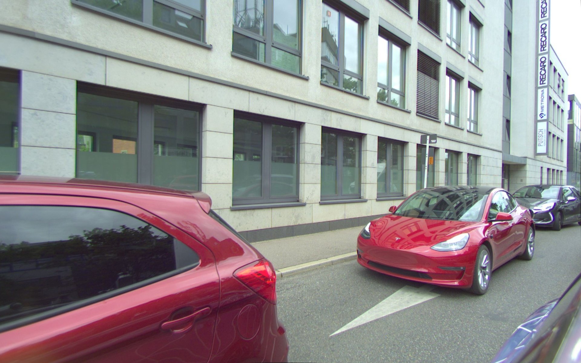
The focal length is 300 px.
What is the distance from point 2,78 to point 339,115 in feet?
22.8

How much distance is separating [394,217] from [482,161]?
14347mm

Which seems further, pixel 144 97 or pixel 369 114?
pixel 369 114

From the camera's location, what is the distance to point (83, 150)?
478 cm

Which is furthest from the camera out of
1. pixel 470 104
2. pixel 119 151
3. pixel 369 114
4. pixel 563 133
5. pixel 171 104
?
pixel 563 133

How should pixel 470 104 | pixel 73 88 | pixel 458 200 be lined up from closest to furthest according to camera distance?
1. pixel 73 88
2. pixel 458 200
3. pixel 470 104

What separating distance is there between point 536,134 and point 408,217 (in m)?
27.8

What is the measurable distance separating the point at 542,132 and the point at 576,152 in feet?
82.8

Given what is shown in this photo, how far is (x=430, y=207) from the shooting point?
6.51 metres

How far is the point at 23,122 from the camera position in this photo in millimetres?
4101

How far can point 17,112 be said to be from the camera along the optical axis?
4.21m

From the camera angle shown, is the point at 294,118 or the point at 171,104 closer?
the point at 171,104

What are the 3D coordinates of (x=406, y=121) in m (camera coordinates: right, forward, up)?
(4.37, 10.97, 1.99)

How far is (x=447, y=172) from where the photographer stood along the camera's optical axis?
13354mm

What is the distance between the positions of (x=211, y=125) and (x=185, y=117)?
2.75m

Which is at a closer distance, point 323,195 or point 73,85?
point 73,85

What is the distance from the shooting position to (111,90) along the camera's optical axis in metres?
4.97

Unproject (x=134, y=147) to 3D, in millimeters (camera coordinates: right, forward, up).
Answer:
(-2670, 5258, 508)

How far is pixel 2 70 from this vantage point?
13.5ft

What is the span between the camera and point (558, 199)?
982 centimetres

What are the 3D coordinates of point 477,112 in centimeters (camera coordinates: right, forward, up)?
(1060, 1664, 351)

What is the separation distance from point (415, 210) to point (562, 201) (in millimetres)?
7344

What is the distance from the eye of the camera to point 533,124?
24.2 meters
